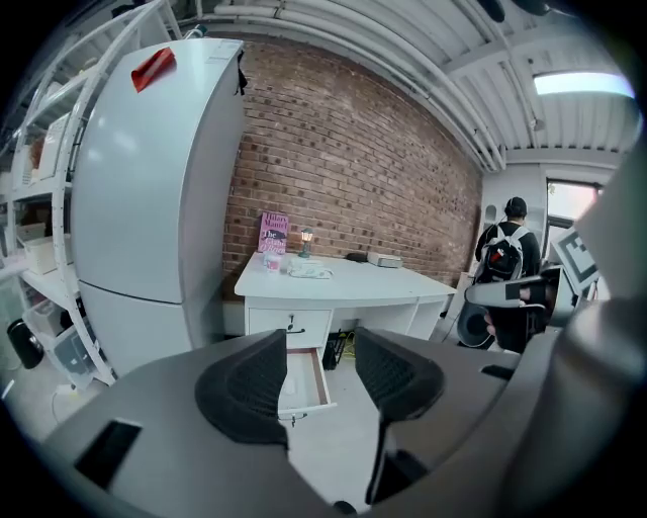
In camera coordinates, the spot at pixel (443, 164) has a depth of 134.8 centimeters.
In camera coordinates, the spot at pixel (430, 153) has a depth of 124.6 centimeters.
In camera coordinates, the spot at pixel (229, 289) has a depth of 91.9 centimeters.
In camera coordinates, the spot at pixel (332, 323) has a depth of 118.8 centimeters.
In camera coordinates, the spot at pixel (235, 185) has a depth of 80.0 centimeters.
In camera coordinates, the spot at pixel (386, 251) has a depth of 129.6 centimeters.
